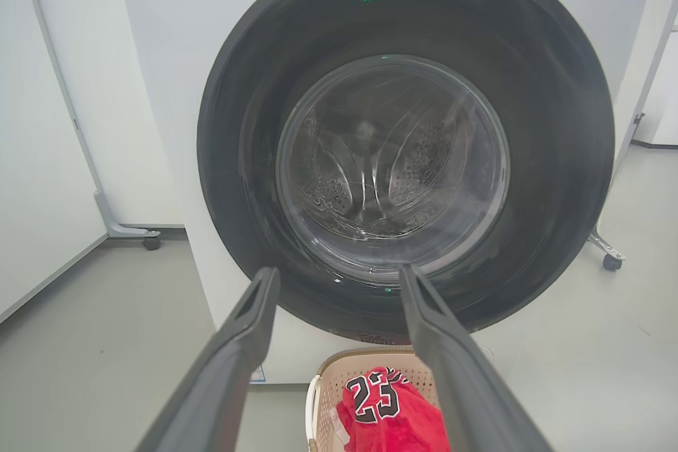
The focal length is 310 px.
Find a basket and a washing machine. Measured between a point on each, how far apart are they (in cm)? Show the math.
Basket: at (349, 363), depth ≈ 52.4 cm
Washing machine: at (386, 127), depth ≈ 41.1 cm
Offset across the image ≈ 36.6 cm
Depth offset = 52.4 - 41.1 = 11.3 cm
Straight-line distance = √(offset across the image² + depth offset²) = √(36.6² + 11.3²) = 38.3 cm
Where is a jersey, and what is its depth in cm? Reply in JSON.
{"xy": [392, 421], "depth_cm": 40.3}
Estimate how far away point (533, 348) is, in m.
0.70
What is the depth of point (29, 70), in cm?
67.1
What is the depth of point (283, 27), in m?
0.30
